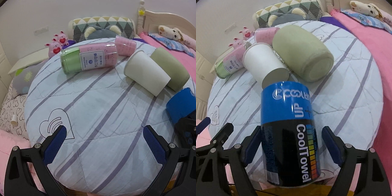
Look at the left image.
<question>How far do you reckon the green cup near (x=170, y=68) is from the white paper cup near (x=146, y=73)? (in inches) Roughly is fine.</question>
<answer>3 inches</answer>
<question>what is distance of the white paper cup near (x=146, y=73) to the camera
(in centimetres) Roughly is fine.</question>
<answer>15 centimetres</answer>
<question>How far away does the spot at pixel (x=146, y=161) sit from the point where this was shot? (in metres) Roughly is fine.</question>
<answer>0.10 metres</answer>
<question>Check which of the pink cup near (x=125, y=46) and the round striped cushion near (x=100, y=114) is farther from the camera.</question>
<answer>the pink cup</answer>
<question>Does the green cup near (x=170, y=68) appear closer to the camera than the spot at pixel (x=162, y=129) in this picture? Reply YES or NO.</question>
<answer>NO</answer>
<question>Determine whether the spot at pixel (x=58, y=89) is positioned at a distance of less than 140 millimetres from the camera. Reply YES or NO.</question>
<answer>NO</answer>
